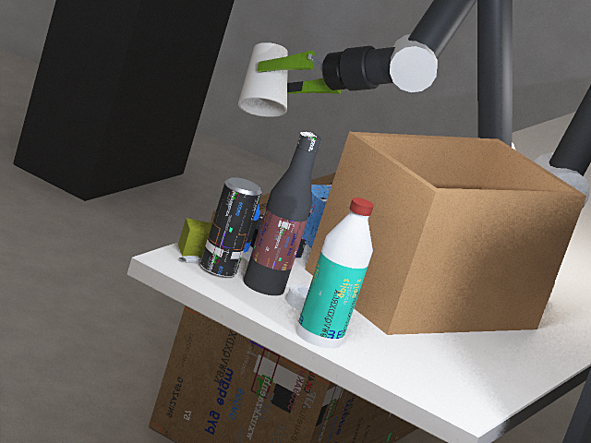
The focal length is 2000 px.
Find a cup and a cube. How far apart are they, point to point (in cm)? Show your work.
Cup: pixel (265, 85), depth: about 318.3 cm
Cube: pixel (194, 237), depth: about 281.5 cm
Difference across the image: about 25.8 cm
Depth difference = 318.3 - 281.5 = 36.8 cm
Straight-line distance = sqrt(difference across the image^2 + depth difference^2) = sqrt(25.8^2 + 36.8^2) = 44.9 cm
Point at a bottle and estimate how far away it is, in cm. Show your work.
Position in the image: (337, 279)
Edge pixels: (315, 344), (364, 200)
Apparent size = sqrt((364 - 315)^2 + (344 - 200)^2) = 152 px
Physical size: about 20.6 cm
Depth = focal length * physical size / apparent size = 2000 * 20.6 / 152 = 271.1 cm
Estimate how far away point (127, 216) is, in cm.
523.1
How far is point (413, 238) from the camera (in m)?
2.735
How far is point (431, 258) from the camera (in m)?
2.757
